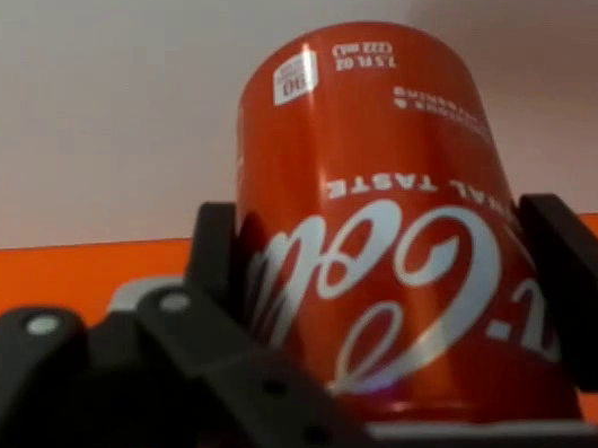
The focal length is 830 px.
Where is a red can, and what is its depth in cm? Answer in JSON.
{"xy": [392, 291], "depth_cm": 12.6}
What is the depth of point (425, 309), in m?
0.124
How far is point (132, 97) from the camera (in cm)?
26.7
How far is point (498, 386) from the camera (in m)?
0.117
